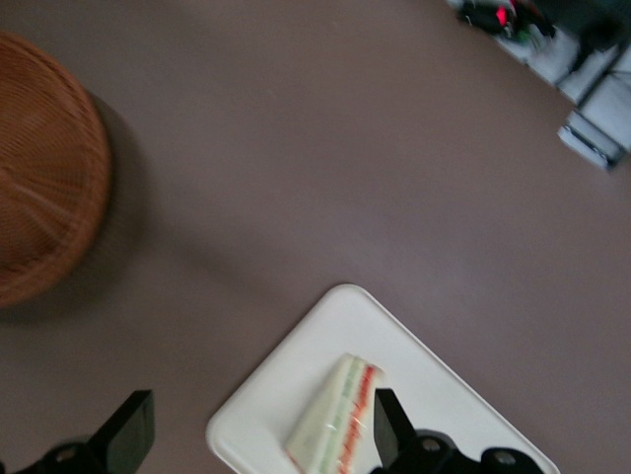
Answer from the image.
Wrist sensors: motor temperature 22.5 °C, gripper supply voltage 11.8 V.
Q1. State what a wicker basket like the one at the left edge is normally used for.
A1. holding or carrying things

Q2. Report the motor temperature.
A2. The motor temperature is 22.5 °C.

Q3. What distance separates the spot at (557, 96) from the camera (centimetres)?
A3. 46.9 centimetres

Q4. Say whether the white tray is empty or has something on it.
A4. has something on it

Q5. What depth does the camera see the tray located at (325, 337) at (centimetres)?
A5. 45.5 centimetres

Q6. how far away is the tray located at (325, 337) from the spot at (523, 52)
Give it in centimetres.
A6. 42.3 centimetres

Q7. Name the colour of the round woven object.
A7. orange-brown

